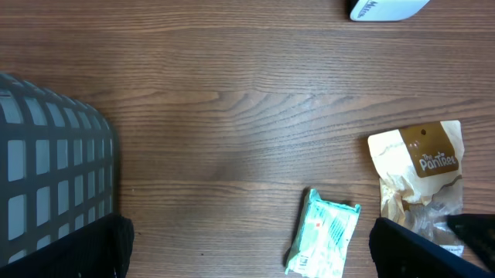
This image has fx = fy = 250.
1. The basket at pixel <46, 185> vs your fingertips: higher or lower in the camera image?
higher
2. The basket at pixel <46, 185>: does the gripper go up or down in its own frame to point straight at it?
down
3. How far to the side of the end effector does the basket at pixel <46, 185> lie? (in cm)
14.6 to the left
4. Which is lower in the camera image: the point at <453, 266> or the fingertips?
the point at <453, 266>
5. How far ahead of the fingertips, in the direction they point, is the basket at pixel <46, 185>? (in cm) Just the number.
7.7
